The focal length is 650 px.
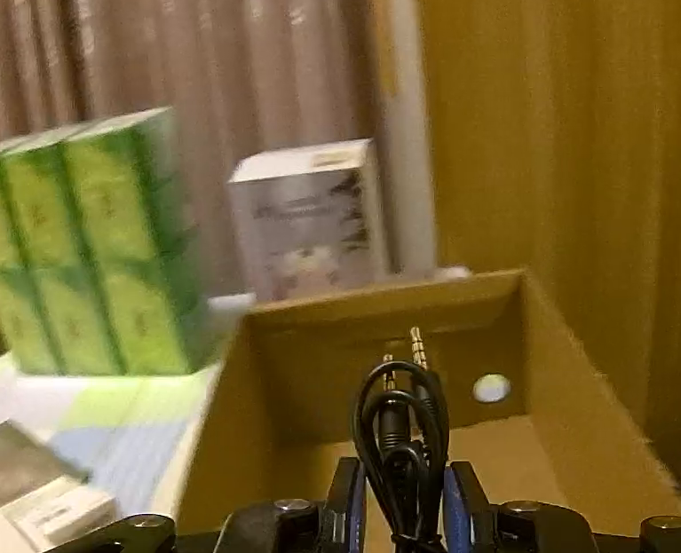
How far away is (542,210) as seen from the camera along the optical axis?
81.0 centimetres

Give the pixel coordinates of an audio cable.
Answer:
(406, 468)

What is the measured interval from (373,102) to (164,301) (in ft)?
3.54

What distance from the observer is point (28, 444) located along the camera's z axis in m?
0.50

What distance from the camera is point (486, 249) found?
82.9 cm

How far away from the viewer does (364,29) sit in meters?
1.53

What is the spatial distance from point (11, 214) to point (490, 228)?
0.56 meters

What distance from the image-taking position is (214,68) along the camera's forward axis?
1536 millimetres

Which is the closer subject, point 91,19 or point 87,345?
point 87,345

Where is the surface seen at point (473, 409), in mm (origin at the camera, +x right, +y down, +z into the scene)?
(106, 106, 515)

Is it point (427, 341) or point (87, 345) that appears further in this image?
point (87, 345)

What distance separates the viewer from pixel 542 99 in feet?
2.49

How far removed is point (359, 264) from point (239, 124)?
1.02 metres

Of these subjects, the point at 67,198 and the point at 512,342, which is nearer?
the point at 512,342

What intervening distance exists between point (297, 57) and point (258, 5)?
0.16 metres

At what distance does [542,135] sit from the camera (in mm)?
774

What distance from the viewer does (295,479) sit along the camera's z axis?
0.49 m

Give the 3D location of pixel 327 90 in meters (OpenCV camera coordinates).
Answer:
(-0.036, -0.437, 1.530)
